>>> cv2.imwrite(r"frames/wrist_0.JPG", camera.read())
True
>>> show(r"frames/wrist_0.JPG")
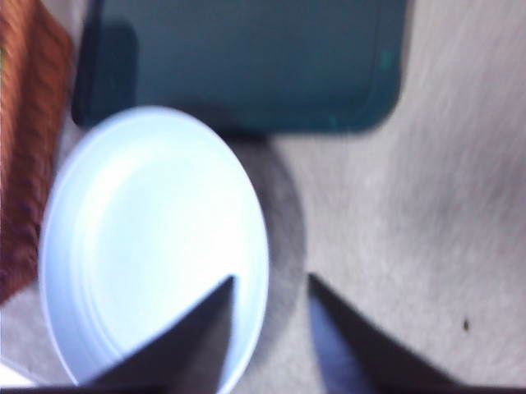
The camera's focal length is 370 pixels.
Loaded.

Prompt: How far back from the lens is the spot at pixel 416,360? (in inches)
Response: 2.9

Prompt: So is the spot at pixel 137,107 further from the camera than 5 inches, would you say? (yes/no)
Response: yes

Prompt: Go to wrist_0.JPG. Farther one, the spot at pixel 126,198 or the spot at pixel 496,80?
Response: spot at pixel 126,198

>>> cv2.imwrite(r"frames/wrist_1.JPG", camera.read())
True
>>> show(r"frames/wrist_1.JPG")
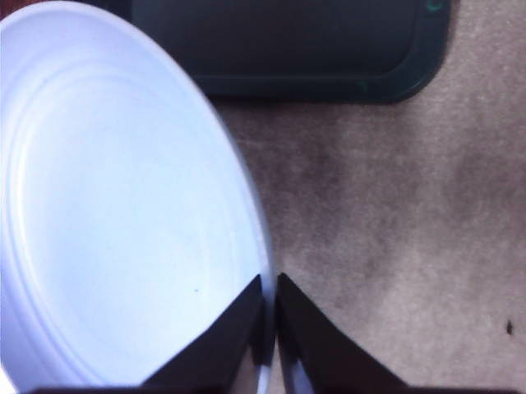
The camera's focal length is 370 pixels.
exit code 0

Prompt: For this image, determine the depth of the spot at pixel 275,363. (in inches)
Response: 7.9

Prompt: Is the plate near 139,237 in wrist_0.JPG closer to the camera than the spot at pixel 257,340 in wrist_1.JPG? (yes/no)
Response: no

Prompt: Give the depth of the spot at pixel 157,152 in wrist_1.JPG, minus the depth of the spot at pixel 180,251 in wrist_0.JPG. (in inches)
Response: -4.2

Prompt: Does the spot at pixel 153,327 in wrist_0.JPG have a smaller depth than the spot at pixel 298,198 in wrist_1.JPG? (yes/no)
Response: no

